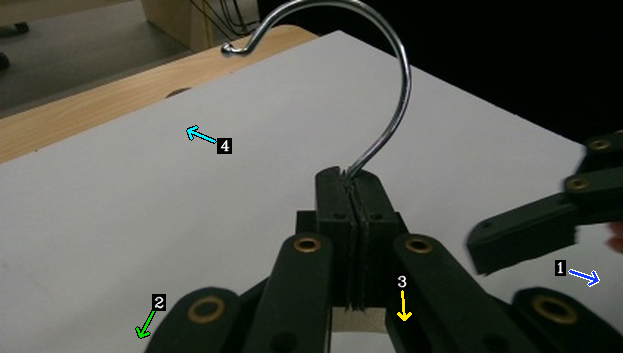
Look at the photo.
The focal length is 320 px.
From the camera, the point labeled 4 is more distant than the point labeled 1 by 69 millimetres.
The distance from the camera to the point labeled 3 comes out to 73 millimetres.
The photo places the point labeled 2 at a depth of 178 millimetres.
